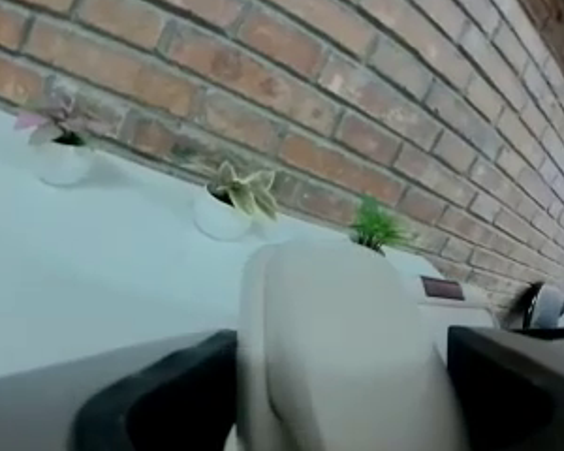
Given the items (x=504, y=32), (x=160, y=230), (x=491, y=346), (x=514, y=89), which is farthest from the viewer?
(x=514, y=89)

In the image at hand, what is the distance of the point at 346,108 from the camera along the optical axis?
0.36m

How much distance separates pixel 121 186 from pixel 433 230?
1.713 ft

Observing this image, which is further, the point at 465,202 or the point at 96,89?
the point at 465,202

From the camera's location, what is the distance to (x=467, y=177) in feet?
1.53

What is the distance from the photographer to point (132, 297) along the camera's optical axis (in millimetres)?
194

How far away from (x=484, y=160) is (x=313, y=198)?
14.09 inches

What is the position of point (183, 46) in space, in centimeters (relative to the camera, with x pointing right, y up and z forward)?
(-12.2, 20.2, 29.2)

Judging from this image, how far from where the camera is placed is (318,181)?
411mm

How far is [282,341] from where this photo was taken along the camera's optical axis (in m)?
0.08

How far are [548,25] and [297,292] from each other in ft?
2.29

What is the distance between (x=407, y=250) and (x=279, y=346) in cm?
51.2

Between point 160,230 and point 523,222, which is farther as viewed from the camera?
point 523,222

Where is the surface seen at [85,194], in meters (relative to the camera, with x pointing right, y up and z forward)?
(-0.185, 0.025, 0.249)

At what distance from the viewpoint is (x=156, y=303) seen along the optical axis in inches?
7.87

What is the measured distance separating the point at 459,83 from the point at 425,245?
0.32 metres

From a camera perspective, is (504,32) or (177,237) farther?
(504,32)

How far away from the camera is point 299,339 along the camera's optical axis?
0.07 m

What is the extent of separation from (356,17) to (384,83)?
10.0 centimetres

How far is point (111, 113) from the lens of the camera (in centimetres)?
31.5

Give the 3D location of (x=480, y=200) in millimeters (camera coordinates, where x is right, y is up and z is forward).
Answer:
(416, 48, 506)

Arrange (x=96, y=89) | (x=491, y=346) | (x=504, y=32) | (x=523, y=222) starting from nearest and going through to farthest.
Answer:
(x=491, y=346)
(x=96, y=89)
(x=504, y=32)
(x=523, y=222)

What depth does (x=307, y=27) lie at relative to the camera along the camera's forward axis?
30.1 centimetres
